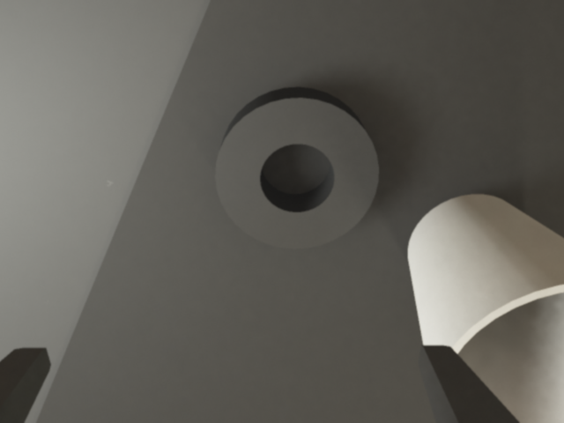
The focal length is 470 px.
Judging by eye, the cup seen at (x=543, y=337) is 21.2 centimetres from the camera.
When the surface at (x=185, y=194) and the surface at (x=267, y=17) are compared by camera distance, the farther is the surface at (x=185, y=194).
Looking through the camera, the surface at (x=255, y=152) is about 19.6 centimetres away.
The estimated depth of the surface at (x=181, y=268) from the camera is 24.5 centimetres.
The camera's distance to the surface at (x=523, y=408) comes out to 19.5 centimetres.
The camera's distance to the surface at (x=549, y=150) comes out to 21.6 centimetres.
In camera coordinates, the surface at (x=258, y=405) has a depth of 29.3 centimetres.
